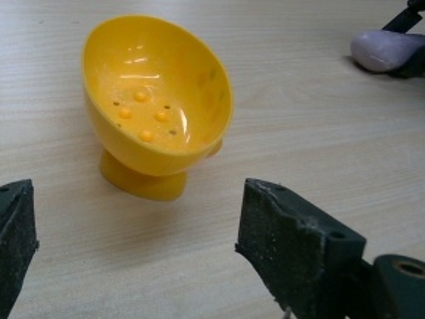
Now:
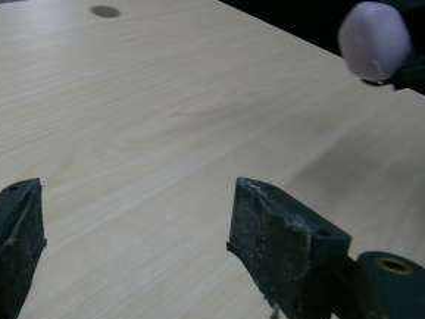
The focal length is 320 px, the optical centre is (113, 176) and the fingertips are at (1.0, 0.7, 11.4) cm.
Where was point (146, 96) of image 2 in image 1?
[333, 62]
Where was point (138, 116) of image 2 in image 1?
[327, 76]
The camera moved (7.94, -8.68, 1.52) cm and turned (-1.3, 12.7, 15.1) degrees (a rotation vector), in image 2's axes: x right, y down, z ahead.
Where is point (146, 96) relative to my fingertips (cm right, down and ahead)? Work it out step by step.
Match in image 1: (333, 62)
Lens distortion: small
Without the rotation = (333, 62) rotated by (1.3, -12.7, -15.1) degrees = (210, 26)
Parallax in y = 26 - 96 = -70 px
Pixels from centre = 26 - 176 = -150 px
Depth = (focal length * move down - pixels from centre * move ahead) / parallax = (320 * (-8.68) - (-150) * 1.52) / (-70) = (-2777.6 - (-228)) / (-70) = -2549.6 / (-70) = 36.4 cm
Right of the camera = (x - centre x) * depth / focal length = (146 - 113) * 36.4 / 320 = 3.8 cm
Down from the camera = (y - centre y) * depth / focal length = (96 - 176) * 36.4 / 320 = -9.1 cm
Offset = (right, down, depth) - fingertips = (3.8, -9.1, 36.4) - (1.0, 0.7, 11.4) = (2.8, -9.8, 25.0) cm
Between the fingers? no
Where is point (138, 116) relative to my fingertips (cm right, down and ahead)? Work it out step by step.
Match in image 1: (327, 76)
Lens distortion: small
Without the rotation = (327, 76) rotated by (1.3, -12.7, -15.1) degrees = (209, 40)
Parallax in y = 40 - 116 = -76 px
Pixels from centre = 40 - 176 = -136 px
Depth = (focal length * move down - pixels from centre * move ahead) / parallax = (320 * (-8.68) - (-136) * 1.52) / (-76) = (-2777.6 - (-206.72)) / (-76) = -2570.88 / (-76) = 33.8 cm
Right of the camera = (x - centre x) * depth / focal length = (138 - 113) * 33.8 / 320 = 2.6 cm
Down from the camera = (y - centre y) * depth / focal length = (116 - 176) * 33.8 / 320 = -6.3 cm
Offset = (right, down, depth) - fingertips = (2.6, -6.3, 33.8) - (1.0, 0.7, 11.4) = (1.6, -7.0, 22.4) cm
Between the fingers? no
